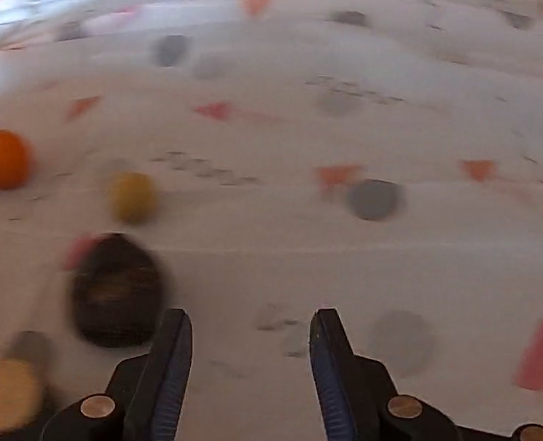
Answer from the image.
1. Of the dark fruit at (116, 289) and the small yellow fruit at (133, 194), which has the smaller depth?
The dark fruit.
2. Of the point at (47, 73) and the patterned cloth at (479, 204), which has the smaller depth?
The patterned cloth at (479, 204).
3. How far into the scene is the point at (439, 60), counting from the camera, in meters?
Approx. 0.269 m.
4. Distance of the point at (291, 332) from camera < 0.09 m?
No.
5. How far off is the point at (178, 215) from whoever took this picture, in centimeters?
Approx. 22.7 cm.
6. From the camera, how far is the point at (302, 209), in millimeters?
Approx. 224 mm.
